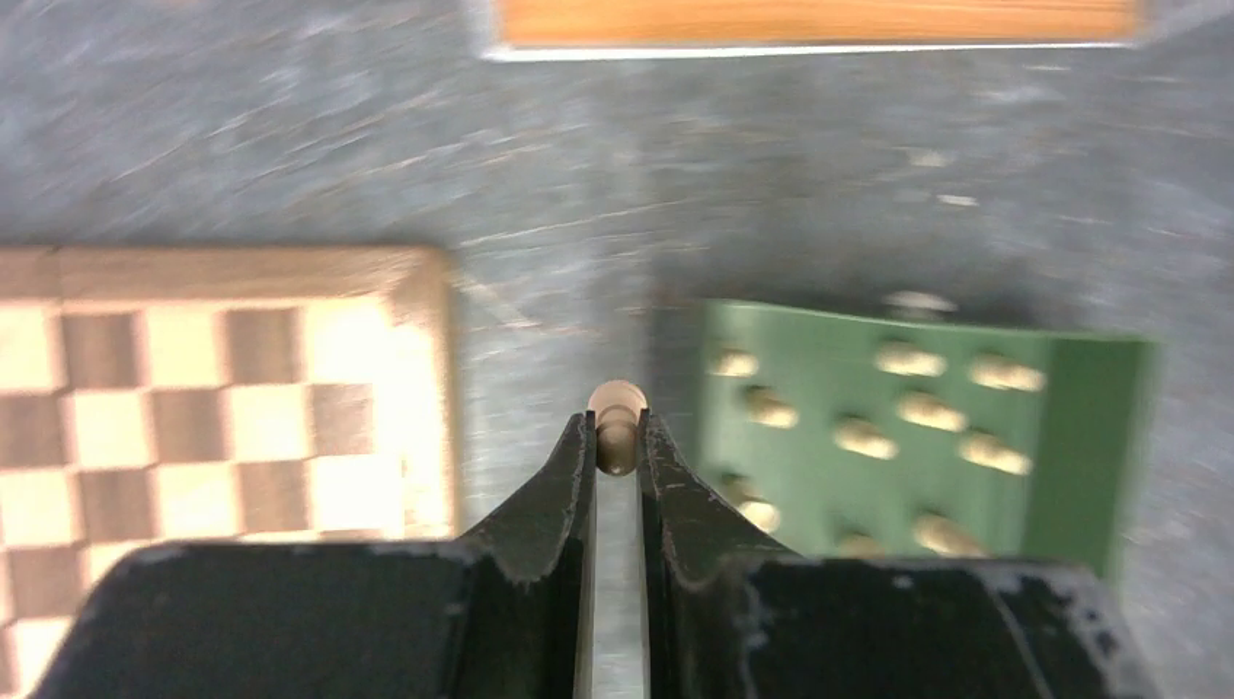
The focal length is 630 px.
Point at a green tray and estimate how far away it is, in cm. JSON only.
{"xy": [854, 501], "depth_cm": 30.9}
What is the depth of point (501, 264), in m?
0.279
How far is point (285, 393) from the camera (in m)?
0.250
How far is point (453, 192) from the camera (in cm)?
27.4
